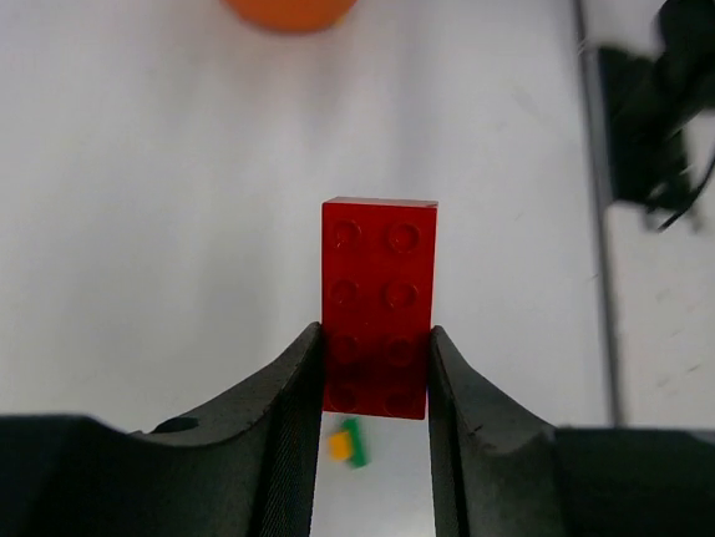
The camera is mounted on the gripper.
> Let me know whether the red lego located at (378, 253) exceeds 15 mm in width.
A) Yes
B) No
A)
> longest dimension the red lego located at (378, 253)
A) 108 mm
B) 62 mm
B)
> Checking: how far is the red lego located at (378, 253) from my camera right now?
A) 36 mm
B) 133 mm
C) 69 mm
B)
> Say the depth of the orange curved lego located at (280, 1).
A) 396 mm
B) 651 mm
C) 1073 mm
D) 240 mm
A)
